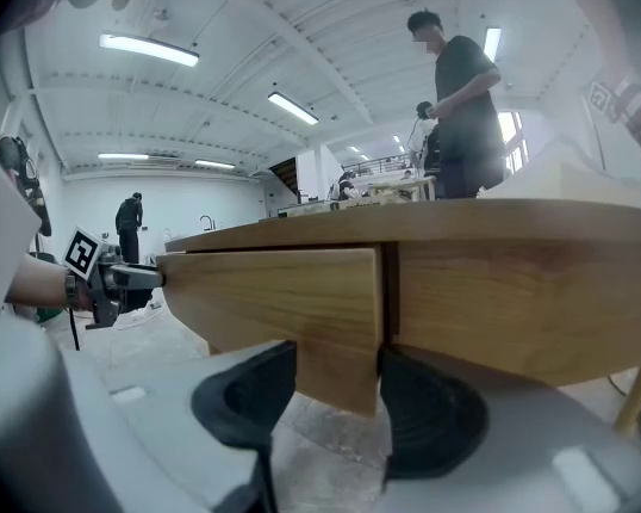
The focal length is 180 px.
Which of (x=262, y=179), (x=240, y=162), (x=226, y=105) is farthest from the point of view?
(x=262, y=179)

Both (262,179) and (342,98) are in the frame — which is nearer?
(342,98)

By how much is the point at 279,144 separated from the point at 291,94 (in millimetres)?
2066

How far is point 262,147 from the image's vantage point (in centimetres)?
461.2

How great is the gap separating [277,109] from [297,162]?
1.95 m

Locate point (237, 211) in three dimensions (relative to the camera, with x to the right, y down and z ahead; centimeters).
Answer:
(-272.8, -145.3, 559.4)

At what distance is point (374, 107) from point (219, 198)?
5.06m

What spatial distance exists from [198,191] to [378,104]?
5.37m

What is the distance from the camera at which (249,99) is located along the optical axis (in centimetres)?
258.3

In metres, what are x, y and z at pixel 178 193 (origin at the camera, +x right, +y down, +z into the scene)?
(-4.123, -1.771, 4.349)

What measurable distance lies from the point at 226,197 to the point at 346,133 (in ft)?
13.57

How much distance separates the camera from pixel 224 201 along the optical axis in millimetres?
5386

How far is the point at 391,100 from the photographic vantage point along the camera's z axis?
2.79 metres

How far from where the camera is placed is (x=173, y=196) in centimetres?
423.4

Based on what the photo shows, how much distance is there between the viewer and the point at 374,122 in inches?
135.64

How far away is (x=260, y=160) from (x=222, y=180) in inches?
56.58

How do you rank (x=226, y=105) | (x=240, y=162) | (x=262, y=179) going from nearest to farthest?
1. (x=226, y=105)
2. (x=240, y=162)
3. (x=262, y=179)

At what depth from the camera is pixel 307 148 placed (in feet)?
15.19

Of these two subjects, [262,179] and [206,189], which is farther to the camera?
[262,179]

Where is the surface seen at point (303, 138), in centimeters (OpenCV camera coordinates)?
(-51.6, -320.5, 441.3)

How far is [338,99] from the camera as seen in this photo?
282.1cm

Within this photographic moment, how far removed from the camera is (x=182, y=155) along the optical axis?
150.28 inches
